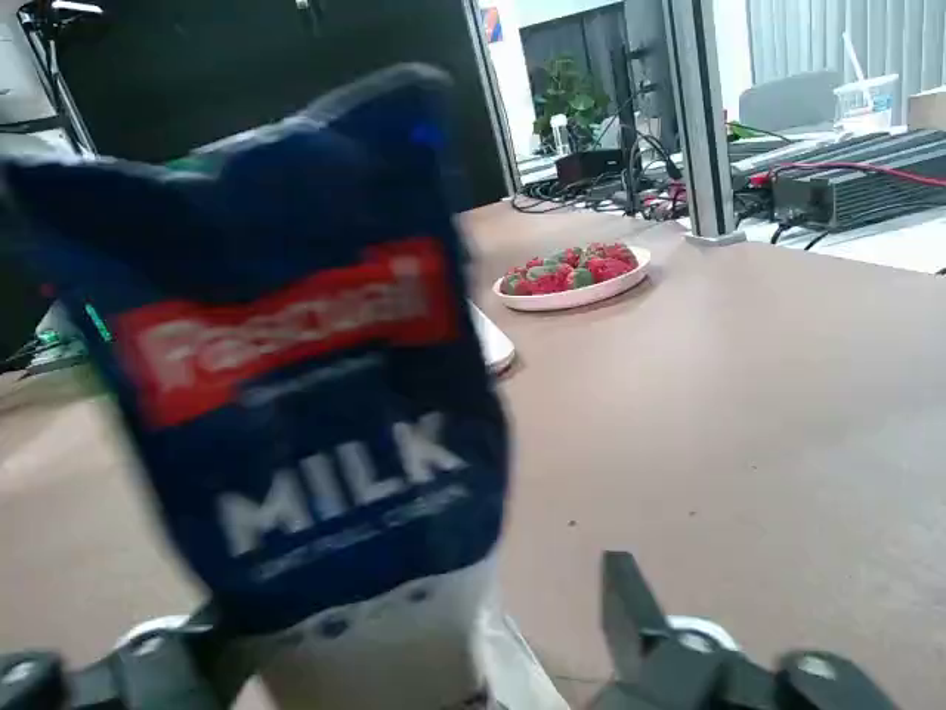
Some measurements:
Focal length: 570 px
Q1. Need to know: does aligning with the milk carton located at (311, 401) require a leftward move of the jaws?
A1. yes

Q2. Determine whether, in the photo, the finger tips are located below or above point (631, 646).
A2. above

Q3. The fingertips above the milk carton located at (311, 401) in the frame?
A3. no

